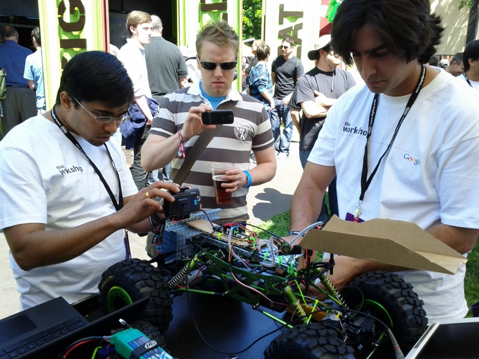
Relative to the camera, the person in background @ <320, 103> is deeper than the black mobile phone @ <218, 117> by 1.39 metres.
The camera is separated from the man wearing glasses @ <229, 136> by 2.25 metres.
Out of the black sunglasses @ <221, 65> and the spot at pixel <446, 99>, closest to the camera is the spot at pixel <446, 99>.
